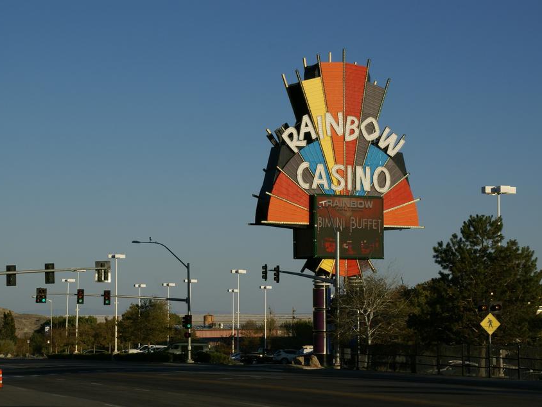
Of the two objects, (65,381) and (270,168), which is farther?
(270,168)

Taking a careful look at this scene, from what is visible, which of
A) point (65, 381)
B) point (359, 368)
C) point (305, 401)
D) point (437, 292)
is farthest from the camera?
point (437, 292)

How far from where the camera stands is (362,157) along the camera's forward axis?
71.5m

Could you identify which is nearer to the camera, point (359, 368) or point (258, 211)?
point (359, 368)

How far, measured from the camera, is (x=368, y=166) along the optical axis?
71742mm

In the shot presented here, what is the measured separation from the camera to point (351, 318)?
66.8m

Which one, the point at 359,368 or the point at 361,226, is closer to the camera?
the point at 359,368

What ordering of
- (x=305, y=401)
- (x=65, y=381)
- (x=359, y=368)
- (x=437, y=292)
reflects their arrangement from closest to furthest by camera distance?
(x=305, y=401) < (x=65, y=381) < (x=359, y=368) < (x=437, y=292)

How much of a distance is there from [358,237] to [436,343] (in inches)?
431

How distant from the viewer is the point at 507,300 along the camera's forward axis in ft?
213

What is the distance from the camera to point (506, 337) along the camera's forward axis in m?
63.3

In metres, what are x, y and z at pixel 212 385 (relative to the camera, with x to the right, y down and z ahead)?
(-2.59, 8.09, 36.87)

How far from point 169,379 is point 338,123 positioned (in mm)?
34335

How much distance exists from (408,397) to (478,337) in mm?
37441

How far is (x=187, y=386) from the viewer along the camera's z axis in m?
36.3

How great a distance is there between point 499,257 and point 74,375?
34745mm

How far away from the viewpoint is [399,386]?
113 ft

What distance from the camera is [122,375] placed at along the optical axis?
46.3 meters

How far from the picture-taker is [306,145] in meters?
69.5

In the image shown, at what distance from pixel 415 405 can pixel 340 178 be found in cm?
4598

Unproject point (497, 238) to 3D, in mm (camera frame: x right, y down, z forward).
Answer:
(18327, 2859, 66846)

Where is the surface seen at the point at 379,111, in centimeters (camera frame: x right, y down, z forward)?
(950, -806, 7255)

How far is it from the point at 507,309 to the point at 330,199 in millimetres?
16785
